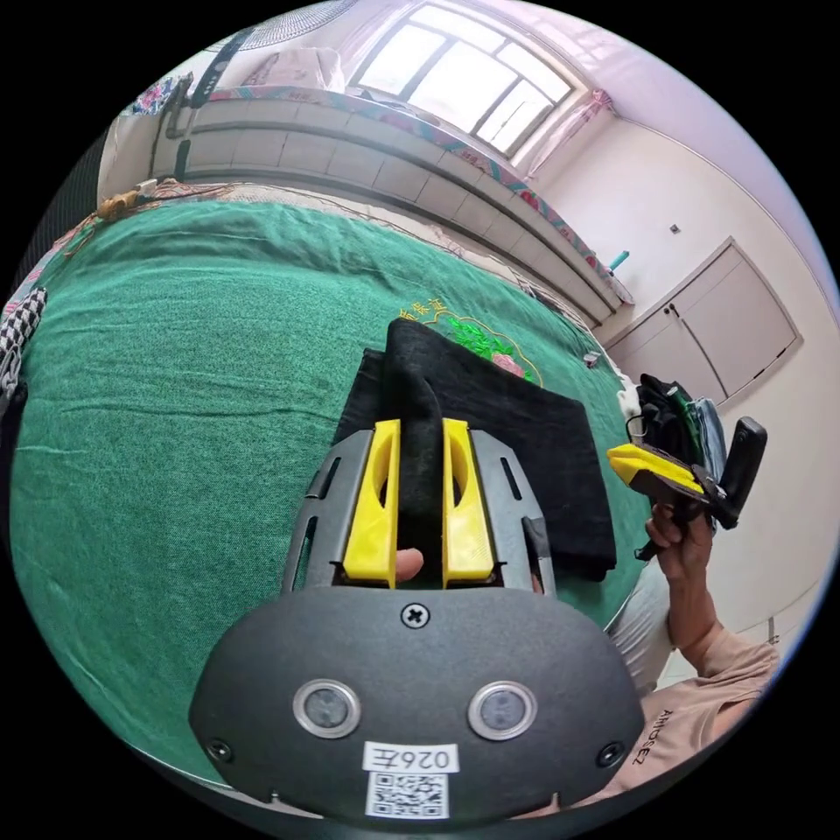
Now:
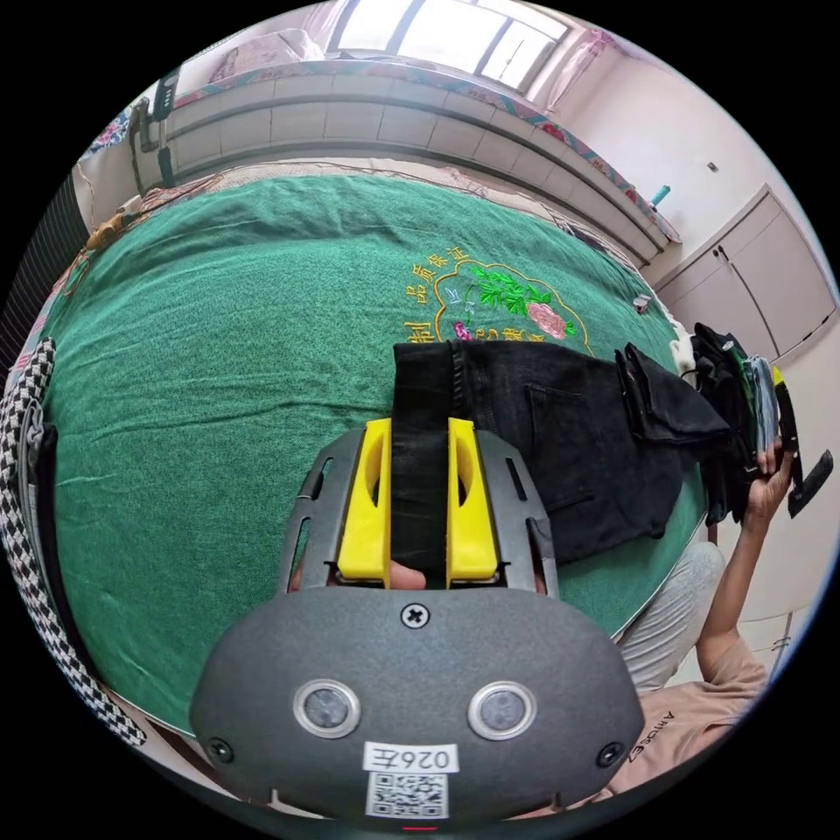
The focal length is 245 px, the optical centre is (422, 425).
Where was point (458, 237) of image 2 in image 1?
[439, 290]
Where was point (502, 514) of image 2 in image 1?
moved
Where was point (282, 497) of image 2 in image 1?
[272, 498]
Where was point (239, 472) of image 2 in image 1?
[228, 469]
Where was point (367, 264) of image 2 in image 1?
[362, 301]
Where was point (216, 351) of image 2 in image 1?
[217, 350]
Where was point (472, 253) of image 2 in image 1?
[449, 306]
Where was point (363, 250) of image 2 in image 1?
[359, 289]
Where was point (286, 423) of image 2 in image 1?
[282, 428]
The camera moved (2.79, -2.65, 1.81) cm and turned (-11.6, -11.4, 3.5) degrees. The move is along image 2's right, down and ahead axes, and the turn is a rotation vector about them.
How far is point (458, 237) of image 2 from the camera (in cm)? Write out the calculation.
Same point in image 1: (439, 290)
Lens distortion: too large to triangulate
Depth by eye: about 29.3 cm
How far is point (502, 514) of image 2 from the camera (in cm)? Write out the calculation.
Same point in image 1: it moved, so can't triangulate
Depth by eye: about 8.5 cm
